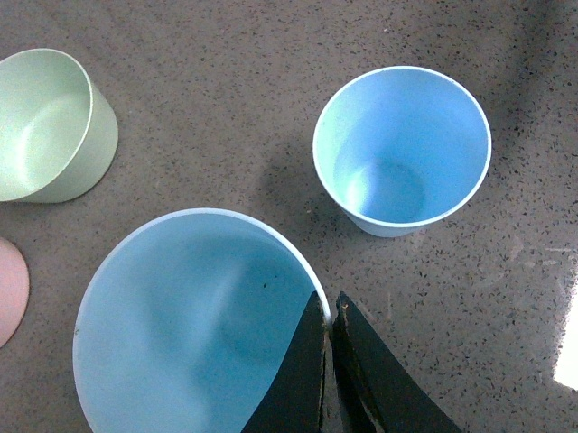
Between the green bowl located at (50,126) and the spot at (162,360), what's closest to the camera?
The closer one is the spot at (162,360).
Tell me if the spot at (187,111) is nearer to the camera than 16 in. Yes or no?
yes
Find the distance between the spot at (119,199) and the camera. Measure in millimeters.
Estimated at 282 mm.
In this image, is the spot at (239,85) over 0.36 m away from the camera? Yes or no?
no
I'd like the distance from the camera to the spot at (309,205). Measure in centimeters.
25.0 cm.
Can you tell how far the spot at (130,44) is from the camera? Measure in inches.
The spot at (130,44) sits about 12.5 in away.
